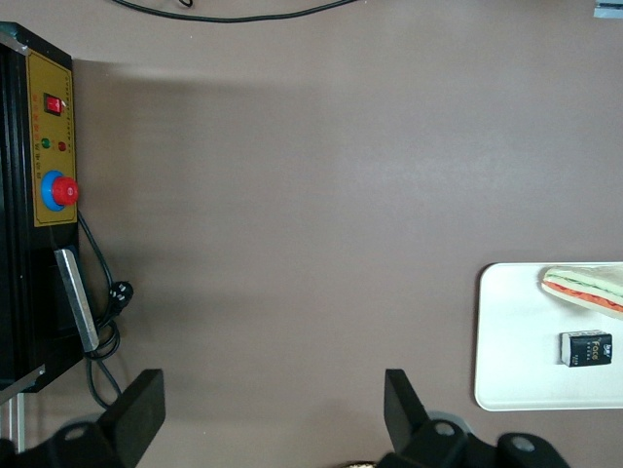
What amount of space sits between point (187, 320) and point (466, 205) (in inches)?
19.00

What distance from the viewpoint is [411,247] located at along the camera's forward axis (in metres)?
0.606

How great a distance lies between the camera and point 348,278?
1.990 ft

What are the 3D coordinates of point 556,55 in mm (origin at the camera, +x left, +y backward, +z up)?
(-377, -584, 286)

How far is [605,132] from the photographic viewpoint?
23.67 inches

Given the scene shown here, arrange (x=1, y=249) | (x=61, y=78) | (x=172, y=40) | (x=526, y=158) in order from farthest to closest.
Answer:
(x=526, y=158) → (x=172, y=40) → (x=61, y=78) → (x=1, y=249)

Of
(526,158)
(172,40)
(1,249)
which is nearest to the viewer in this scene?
(1,249)

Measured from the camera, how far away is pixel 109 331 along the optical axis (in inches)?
23.41

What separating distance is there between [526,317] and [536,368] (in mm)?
92

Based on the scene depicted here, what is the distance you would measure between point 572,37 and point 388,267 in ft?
1.495

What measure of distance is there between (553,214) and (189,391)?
659 mm

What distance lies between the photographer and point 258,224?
0.590 m

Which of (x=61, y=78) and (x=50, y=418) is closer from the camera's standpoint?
(x=61, y=78)

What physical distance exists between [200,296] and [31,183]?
0.268m

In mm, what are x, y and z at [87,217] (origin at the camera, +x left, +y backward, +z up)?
(346, -571, 32)

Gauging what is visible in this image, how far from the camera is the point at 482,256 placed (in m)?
0.613

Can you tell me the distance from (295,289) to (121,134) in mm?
354

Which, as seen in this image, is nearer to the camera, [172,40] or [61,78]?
[61,78]

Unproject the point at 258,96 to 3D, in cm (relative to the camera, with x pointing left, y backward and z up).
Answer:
(8.4, -57.0, 21.6)

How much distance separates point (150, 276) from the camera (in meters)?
0.590

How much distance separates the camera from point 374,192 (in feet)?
1.944

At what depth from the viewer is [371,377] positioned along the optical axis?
0.629m
